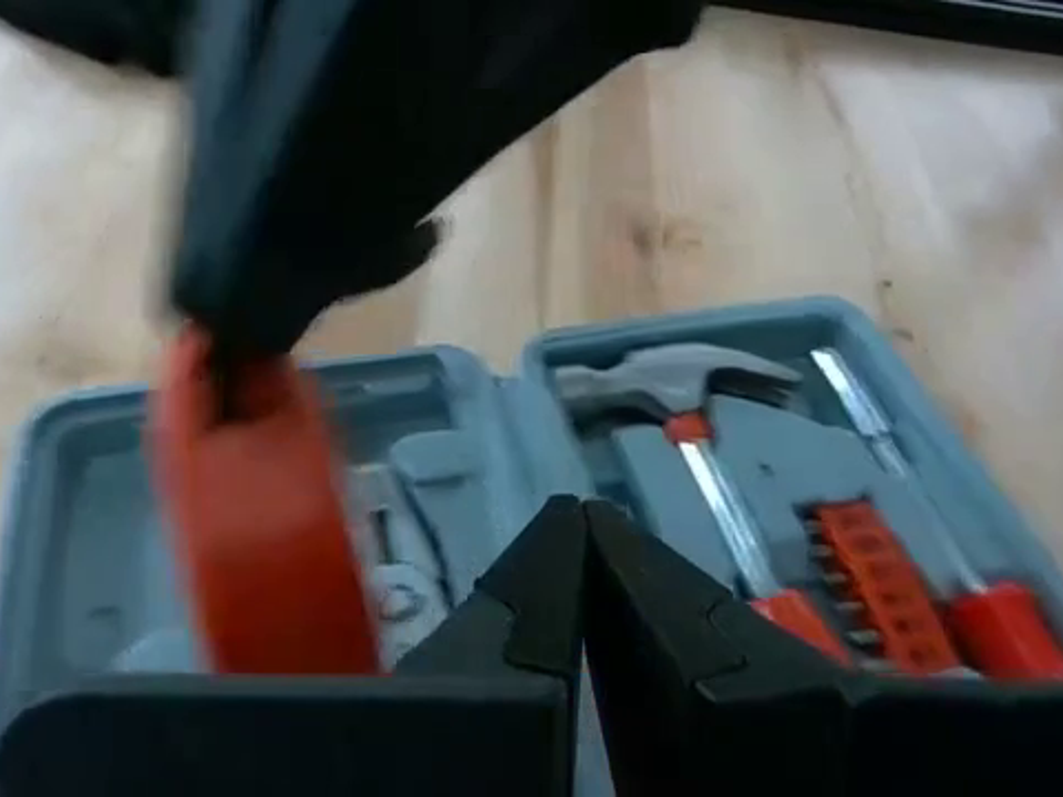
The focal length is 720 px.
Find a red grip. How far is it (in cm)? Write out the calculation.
Location: (997, 620)
Endpoints: (974, 663), (1045, 621)
Apparent span = sqrt((1045 - 974)^2 + (663 - 621)^2) = 82 px
Actual span ≈ 2.2 cm
Depth = focal length * actual span / apparent span = 720 * 2.2 / 82 = 19.3 cm
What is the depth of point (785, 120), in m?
0.350
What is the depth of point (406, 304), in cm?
25.2
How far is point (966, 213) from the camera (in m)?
0.316
